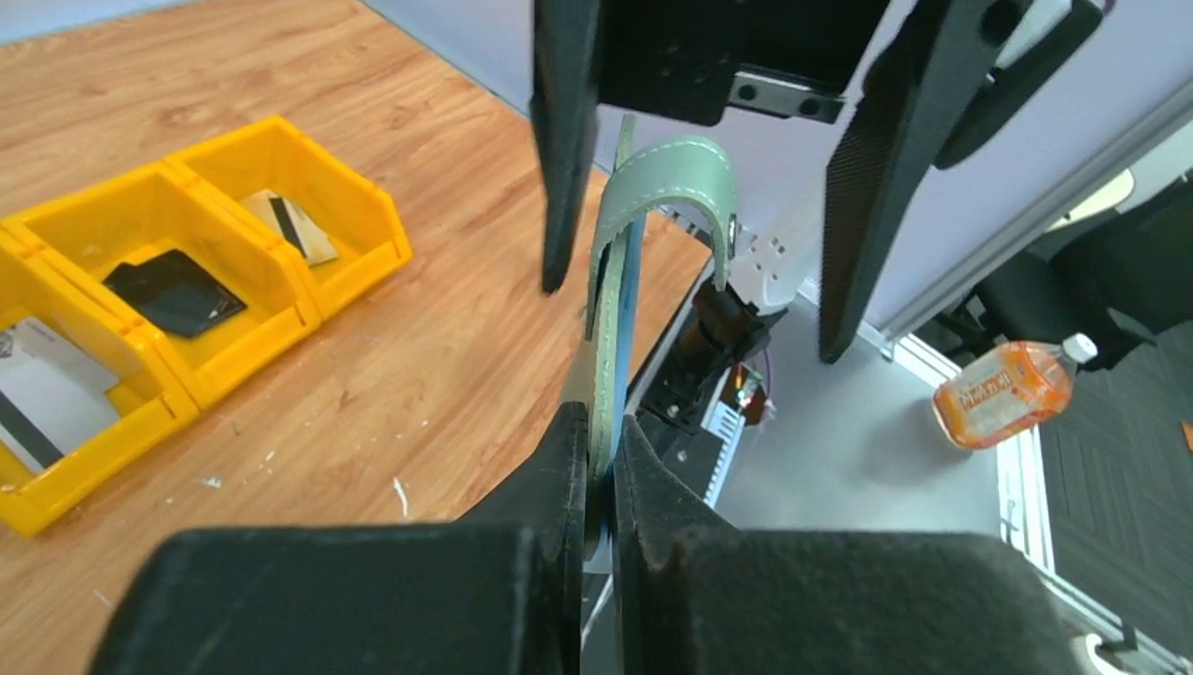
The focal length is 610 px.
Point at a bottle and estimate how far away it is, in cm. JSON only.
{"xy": [1006, 394], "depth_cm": 76.9}
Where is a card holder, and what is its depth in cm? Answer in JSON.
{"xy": [608, 317], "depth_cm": 12.0}
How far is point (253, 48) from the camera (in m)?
0.73
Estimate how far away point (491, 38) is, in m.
0.91
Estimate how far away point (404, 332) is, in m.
0.59
